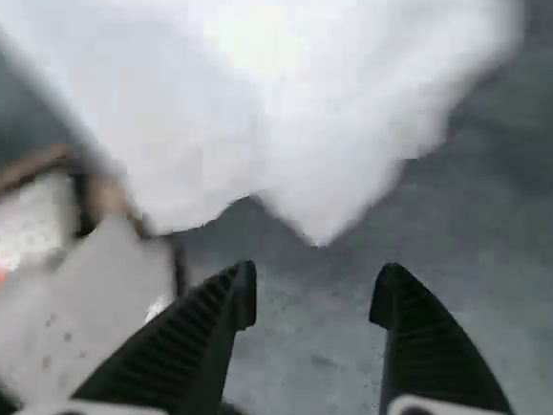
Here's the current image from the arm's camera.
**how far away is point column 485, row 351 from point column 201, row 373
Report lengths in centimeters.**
19

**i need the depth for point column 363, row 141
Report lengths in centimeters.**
18

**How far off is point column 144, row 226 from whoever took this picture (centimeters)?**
21

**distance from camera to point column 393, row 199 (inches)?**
7

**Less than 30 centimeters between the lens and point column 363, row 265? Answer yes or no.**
yes

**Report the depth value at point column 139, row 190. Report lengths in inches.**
8

